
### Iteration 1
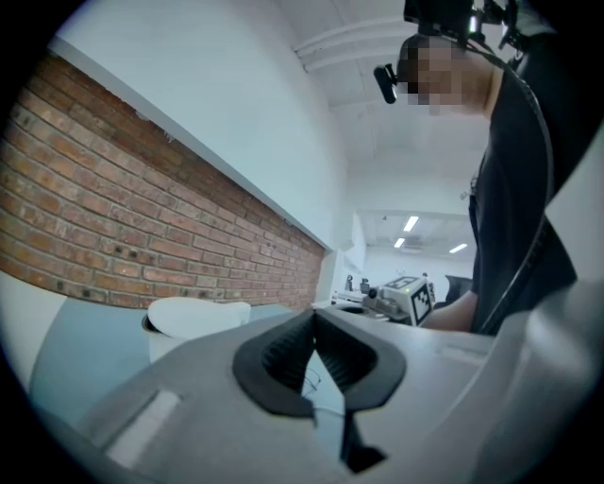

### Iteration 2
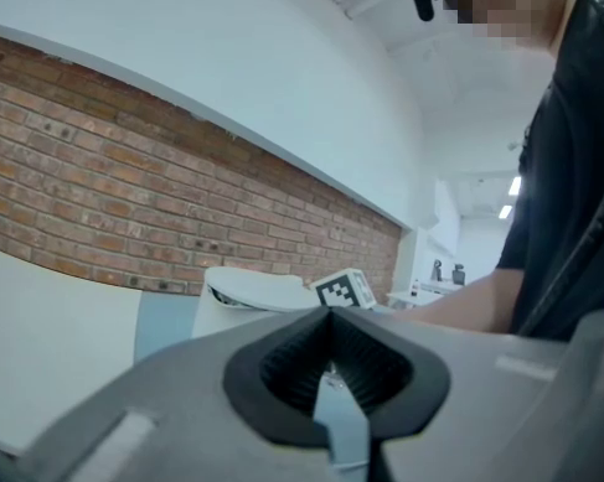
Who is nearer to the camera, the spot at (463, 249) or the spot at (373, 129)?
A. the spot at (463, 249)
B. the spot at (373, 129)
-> B.
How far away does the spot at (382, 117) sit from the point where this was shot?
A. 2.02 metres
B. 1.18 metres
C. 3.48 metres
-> B.
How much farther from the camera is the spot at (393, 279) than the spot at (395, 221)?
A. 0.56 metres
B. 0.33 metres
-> B.
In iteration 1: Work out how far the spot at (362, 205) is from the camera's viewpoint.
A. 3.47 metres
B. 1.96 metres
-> B.
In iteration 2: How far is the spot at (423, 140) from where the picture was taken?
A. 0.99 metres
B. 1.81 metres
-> B.
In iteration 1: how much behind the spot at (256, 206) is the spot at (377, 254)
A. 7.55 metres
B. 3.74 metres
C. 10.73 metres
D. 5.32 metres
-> D.
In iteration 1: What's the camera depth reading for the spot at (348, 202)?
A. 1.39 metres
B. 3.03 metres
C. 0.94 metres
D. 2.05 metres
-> D.
